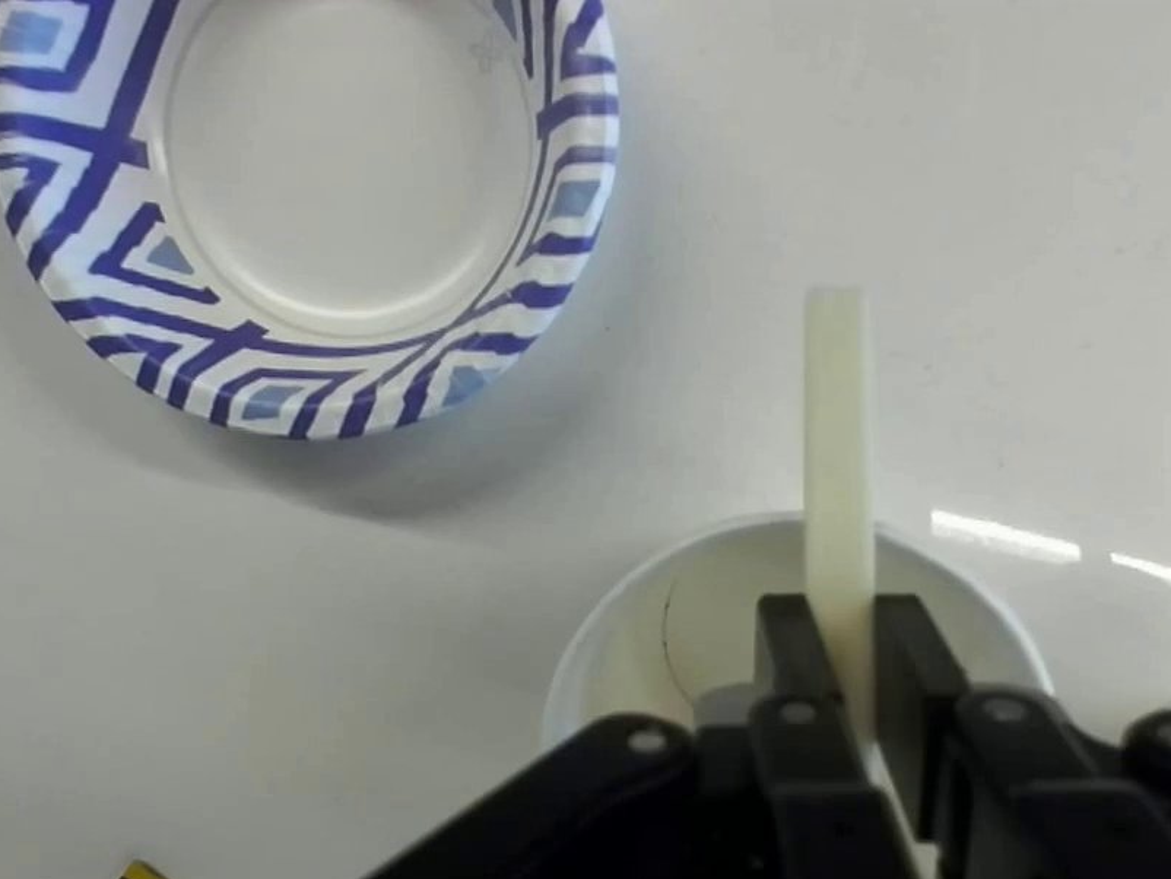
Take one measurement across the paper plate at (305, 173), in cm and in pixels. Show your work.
Physical size ~ 14.1 cm
Edge pixels: (6, 219), (600, 219)
Size in pixels = 600 - 6 = 594 px
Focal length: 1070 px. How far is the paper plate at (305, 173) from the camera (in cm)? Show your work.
Depth = focal length * physical size / size in pixels = 1070 * 14.1 / 594 = 25.4 cm
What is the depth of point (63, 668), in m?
0.307
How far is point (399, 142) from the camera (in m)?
0.279
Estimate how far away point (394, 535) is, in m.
0.296
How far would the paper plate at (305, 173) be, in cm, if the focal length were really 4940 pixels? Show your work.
Depth = focal length * physical size / size in pixels = 4940 * 14.1 / 594 = 117.3 cm
